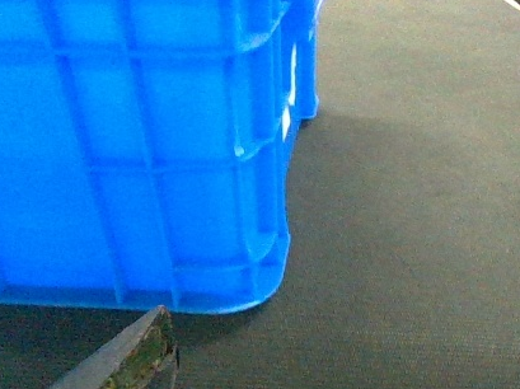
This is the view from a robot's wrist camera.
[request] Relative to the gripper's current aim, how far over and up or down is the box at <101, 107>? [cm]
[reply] 10.7 left; 0.2 up
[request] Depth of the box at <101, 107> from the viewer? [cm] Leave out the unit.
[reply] 20.6
